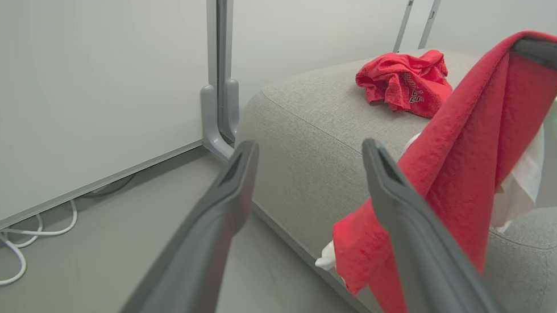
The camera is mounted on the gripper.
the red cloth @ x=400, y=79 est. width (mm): 92
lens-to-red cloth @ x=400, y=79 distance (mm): 427
